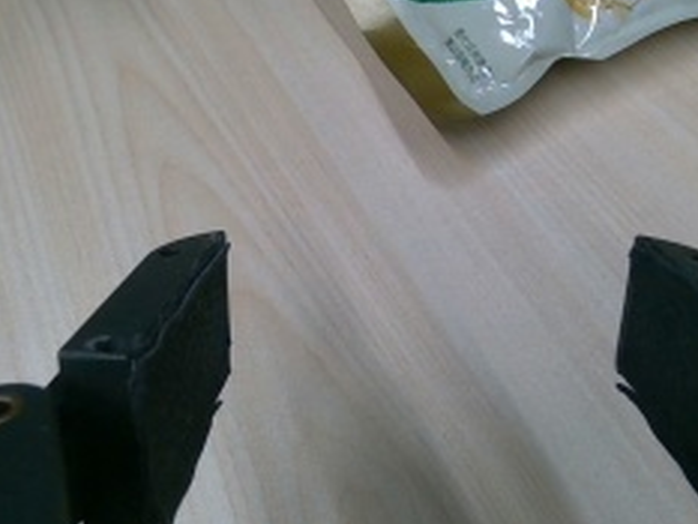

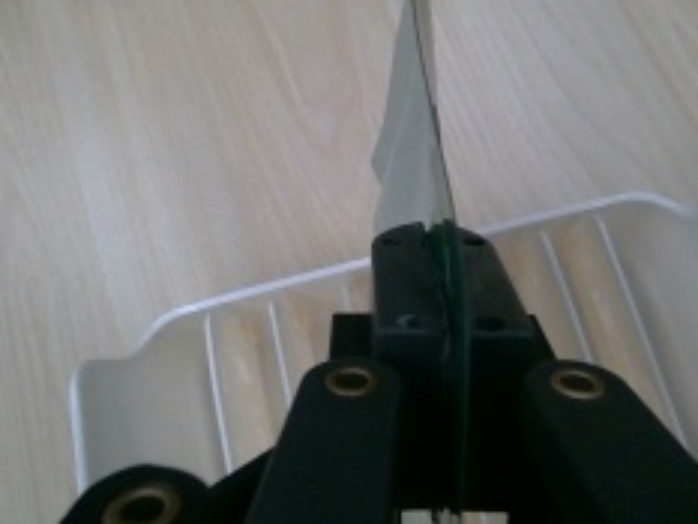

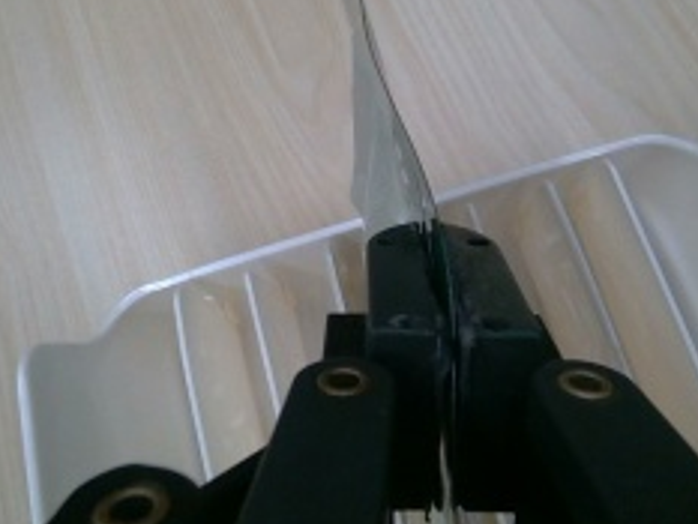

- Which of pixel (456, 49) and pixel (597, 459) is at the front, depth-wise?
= pixel (597, 459)
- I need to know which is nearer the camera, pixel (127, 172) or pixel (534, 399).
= pixel (534, 399)
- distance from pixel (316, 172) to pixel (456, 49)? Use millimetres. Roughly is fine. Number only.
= 88
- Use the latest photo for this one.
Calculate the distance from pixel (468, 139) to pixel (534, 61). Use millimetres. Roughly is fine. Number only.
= 49
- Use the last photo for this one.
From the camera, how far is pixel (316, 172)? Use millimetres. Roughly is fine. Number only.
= 293
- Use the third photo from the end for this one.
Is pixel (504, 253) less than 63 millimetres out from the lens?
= no
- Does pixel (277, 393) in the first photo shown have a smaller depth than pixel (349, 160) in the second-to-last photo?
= yes
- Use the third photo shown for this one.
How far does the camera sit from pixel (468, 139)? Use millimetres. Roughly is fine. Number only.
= 288
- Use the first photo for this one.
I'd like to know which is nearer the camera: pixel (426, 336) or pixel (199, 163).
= pixel (426, 336)
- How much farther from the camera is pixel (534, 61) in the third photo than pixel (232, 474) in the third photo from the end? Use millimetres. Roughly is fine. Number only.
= 158
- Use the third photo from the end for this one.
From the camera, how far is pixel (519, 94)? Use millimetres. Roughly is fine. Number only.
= 164
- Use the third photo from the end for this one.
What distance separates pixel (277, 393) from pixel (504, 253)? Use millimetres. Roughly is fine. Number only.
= 61
